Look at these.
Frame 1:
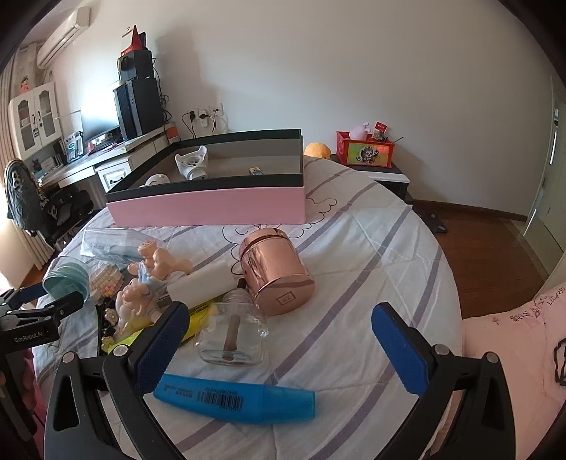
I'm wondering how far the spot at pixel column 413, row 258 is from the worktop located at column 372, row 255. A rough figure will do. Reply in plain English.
Straight line: 2 in.
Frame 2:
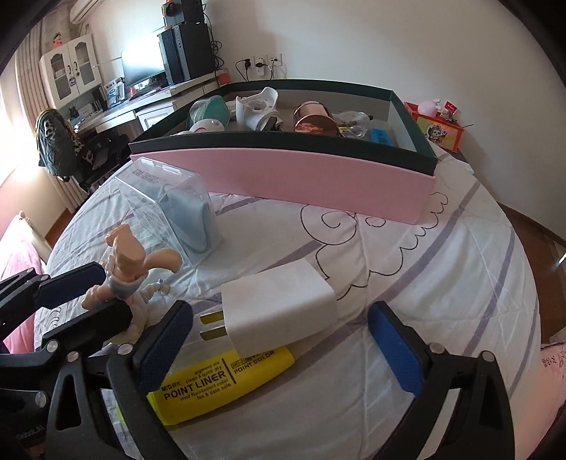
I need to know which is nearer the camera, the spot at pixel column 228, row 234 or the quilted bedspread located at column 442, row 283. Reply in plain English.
The quilted bedspread located at column 442, row 283 is the nearer one.
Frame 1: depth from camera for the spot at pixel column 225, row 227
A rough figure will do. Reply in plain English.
10 in from the camera.
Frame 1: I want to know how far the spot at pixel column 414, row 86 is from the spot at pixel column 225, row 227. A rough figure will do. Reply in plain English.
It comes to 62 in.
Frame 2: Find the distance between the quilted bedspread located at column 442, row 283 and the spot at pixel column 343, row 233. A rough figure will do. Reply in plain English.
About 3 in apart.
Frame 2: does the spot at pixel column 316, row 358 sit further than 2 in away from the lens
yes
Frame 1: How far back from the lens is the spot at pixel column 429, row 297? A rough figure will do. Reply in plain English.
Looks like 6 in.
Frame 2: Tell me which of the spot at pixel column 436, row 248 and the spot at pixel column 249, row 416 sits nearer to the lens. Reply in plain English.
The closer one is the spot at pixel column 249, row 416.
